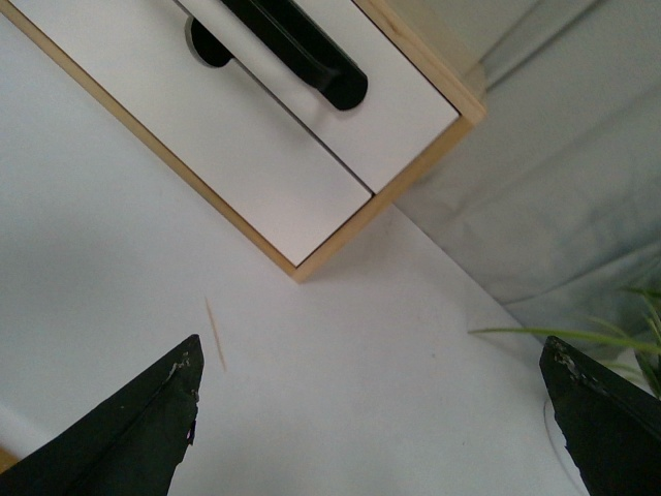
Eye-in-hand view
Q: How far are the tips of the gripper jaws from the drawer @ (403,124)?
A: The drawer @ (403,124) is located 8.1 inches from the end effector's fingertips.
